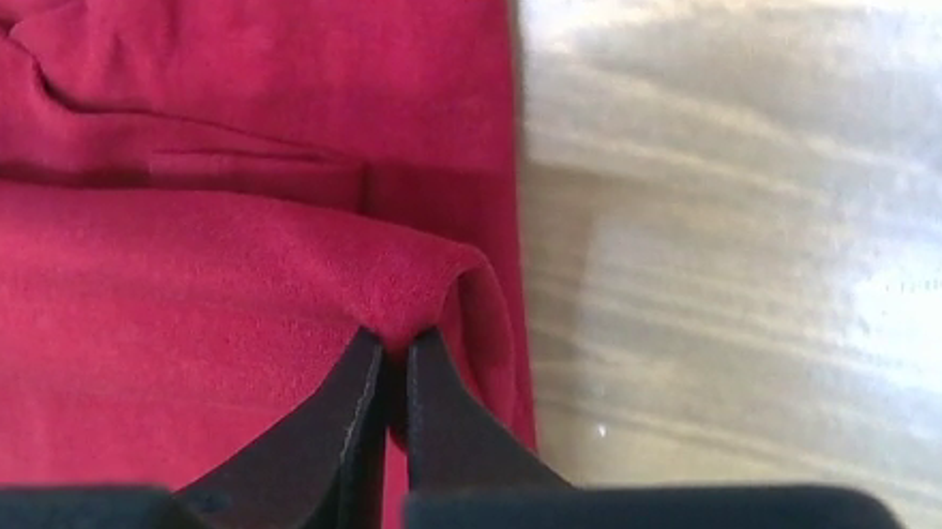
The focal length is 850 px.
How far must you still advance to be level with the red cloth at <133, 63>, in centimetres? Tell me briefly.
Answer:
The approach-axis offset between the TCP and the red cloth at <133, 63> is 8.6 centimetres.
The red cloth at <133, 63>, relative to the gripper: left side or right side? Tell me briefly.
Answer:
The red cloth at <133, 63> is positioned to the gripper's left.
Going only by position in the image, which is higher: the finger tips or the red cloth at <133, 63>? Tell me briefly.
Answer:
The red cloth at <133, 63> is higher in the image.
